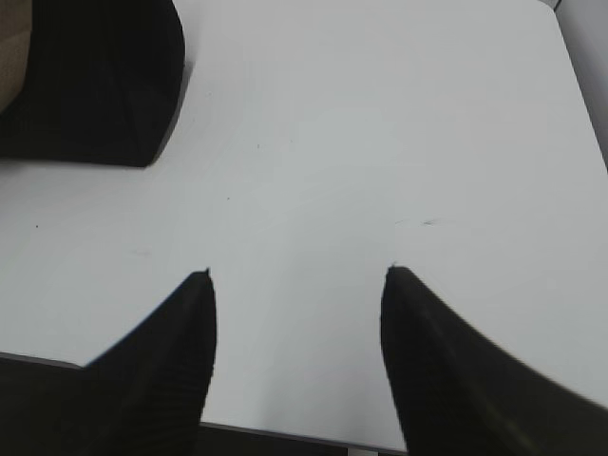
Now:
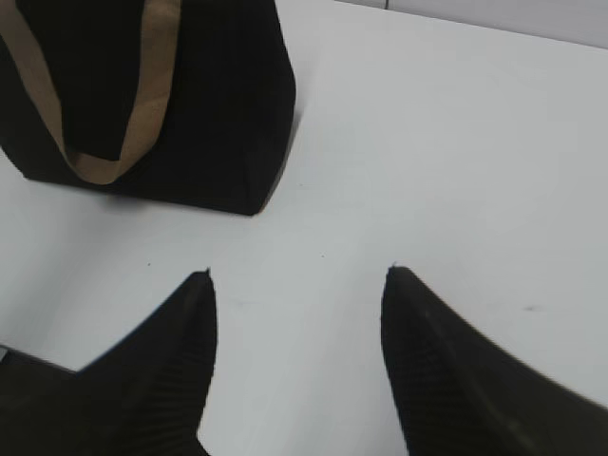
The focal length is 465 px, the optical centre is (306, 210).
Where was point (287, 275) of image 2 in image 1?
[187, 222]
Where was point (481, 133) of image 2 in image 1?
[371, 76]
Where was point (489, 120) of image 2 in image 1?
[378, 63]
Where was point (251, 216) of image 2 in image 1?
[143, 168]
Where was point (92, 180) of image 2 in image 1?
out of view
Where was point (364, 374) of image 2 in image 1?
[271, 308]
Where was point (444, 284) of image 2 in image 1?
[344, 216]
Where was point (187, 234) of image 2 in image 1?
[72, 191]
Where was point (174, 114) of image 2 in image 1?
[39, 52]
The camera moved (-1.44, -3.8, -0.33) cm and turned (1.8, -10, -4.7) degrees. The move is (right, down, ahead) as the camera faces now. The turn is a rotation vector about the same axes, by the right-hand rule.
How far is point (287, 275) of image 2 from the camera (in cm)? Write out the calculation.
Same point in image 1: (187, 222)
Lens distortion: small
Corrected for the turn = (187, 222) rotated by (-1.8, 10, 4.7) degrees = (269, 230)
Disparity in y = 230 - 275 = -45 px
Pixels from centre = 230 - 210 = 20 px
Depth = (focal length · move down - pixels from centre · move ahead) / disparity = (465 · (-3.8) - 20 · (-0.33)) / (-45) = (-1767 - (-6.6)) / (-45) = -1760.4 / (-45) = 39.1 cm
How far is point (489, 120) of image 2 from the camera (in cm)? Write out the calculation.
Same point in image 1: (378, 63)
Lens distortion: small
Corrected for the turn = (378, 63) rotated by (-1.8, 10, 4.7) degrees = (475, 83)
Disparity in y = 83 - 120 = -37 px
Pixels from centre = 83 - 210 = -127 px
Depth = (focal length · move down - pixels from centre · move ahead) / disparity = (465 · (-3.8) - (-127) · (-0.33)) / (-37) = (-1767 - 41.91) / (-37) = -1808.91 / (-37) = 48.9 cm
